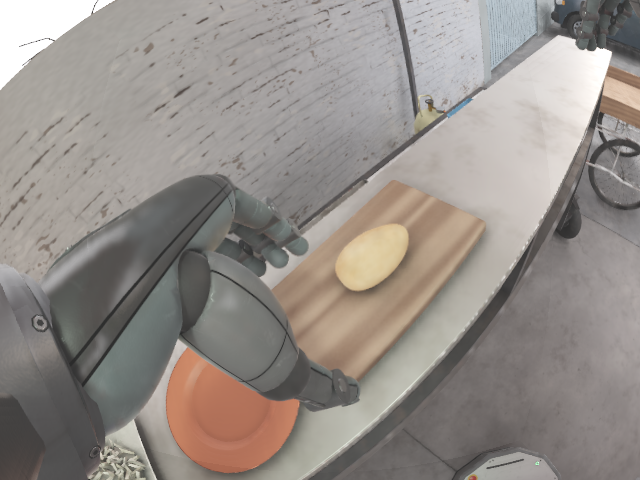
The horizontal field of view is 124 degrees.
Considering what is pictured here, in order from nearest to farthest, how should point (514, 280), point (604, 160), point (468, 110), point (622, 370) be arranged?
point (468, 110)
point (514, 280)
point (622, 370)
point (604, 160)

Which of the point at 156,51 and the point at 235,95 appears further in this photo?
the point at 235,95

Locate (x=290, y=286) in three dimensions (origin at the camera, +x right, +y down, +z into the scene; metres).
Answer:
(-0.041, 0.064, 0.406)

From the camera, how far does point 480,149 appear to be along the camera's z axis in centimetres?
49.8

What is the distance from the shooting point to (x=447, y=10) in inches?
87.32

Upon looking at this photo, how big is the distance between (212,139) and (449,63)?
2.673 meters

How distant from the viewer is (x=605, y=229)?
1.573 metres

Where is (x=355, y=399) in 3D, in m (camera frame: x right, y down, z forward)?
(0.021, 0.095, 0.158)

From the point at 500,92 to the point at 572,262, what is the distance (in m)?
1.708

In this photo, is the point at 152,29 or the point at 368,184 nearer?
the point at 368,184

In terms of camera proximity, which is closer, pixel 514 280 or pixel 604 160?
pixel 514 280

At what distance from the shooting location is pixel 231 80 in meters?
1.409

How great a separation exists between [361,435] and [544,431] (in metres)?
1.622

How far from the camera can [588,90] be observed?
1.737 feet

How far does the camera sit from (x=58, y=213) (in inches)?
42.29

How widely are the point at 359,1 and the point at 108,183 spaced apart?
1.997m

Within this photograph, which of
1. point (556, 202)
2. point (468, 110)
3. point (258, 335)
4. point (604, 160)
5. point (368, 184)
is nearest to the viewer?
point (258, 335)

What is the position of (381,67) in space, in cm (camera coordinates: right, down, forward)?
(49.1, -137.8, 205.5)

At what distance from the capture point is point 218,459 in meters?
0.276

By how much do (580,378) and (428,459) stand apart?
1.013 m

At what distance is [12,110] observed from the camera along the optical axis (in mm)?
706

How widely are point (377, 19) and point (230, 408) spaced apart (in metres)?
2.462

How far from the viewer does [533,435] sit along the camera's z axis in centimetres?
105.3
